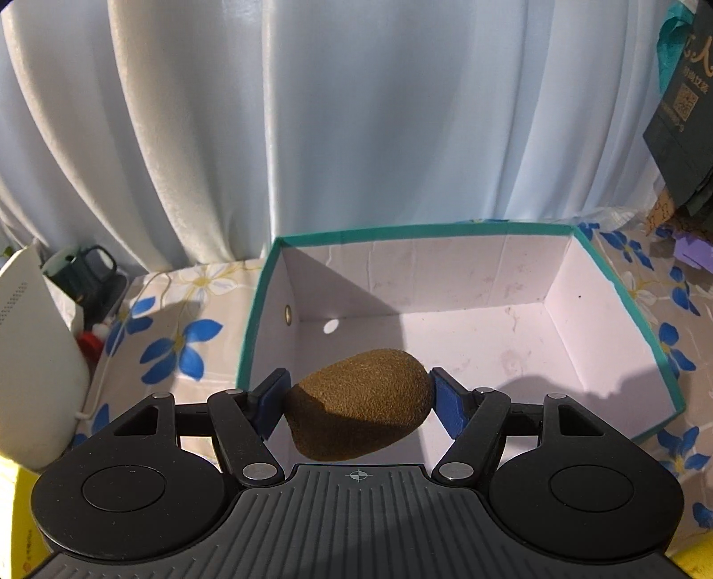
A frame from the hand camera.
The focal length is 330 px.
Q1. Which of the two, the teal box at <490, 230> or the dark mug at <85, 276>, is further from the camera?
A1. The dark mug

Q2. What's the z-distance of the brown kiwi at <361, 403> from the camera, in centimetres?
A2. 11.5 centimeters

Q3. How big is the brown kiwi at <361, 403> along its longest side, in centimetres?
A3. 5.7 centimeters

Q4. how far is the teal box at <490, 230> from the brown kiwi at <361, 403> in real life
Give it in centimetres.
A4. 21.7 centimeters

